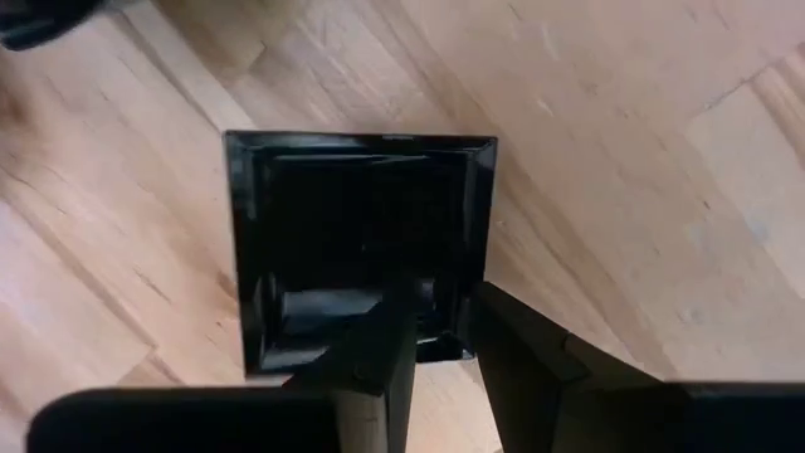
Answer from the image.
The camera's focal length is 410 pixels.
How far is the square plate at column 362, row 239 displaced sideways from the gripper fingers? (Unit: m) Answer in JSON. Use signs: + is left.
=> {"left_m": 0.024}
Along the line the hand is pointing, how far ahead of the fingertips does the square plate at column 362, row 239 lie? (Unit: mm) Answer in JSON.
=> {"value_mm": 11}
